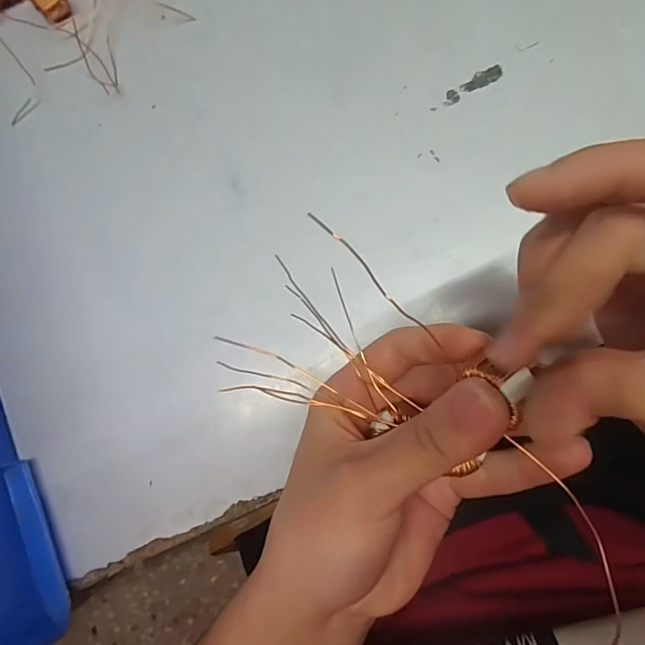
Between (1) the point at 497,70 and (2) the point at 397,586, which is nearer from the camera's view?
(2) the point at 397,586

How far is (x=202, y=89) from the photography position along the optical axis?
0.247m

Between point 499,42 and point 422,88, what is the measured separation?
0.046 metres

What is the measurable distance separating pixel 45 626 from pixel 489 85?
0.342 m

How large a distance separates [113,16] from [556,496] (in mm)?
393

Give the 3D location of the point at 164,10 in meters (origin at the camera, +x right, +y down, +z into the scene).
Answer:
(-0.090, -0.181, 0.252)

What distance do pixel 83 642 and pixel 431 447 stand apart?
118.2cm

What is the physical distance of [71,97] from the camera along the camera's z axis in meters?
0.259

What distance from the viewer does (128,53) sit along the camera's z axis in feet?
0.831

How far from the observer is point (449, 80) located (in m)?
0.224

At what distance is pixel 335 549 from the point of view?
0.472 ft

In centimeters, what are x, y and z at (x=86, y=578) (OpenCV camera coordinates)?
(-12.1, 13.2, 23.7)

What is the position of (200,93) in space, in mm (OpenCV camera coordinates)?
(-68, -130, 246)

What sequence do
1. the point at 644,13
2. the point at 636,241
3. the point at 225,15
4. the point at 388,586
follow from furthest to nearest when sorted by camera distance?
the point at 225,15 → the point at 644,13 → the point at 388,586 → the point at 636,241

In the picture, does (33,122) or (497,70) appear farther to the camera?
(33,122)

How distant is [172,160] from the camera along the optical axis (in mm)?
248

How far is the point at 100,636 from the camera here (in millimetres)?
988

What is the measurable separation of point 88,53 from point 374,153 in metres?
0.175

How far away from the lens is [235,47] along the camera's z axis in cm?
24.6

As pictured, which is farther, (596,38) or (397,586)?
(596,38)

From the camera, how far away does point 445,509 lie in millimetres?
168

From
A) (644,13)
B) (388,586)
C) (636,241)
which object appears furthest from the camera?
(644,13)

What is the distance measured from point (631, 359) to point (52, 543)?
0.273 metres
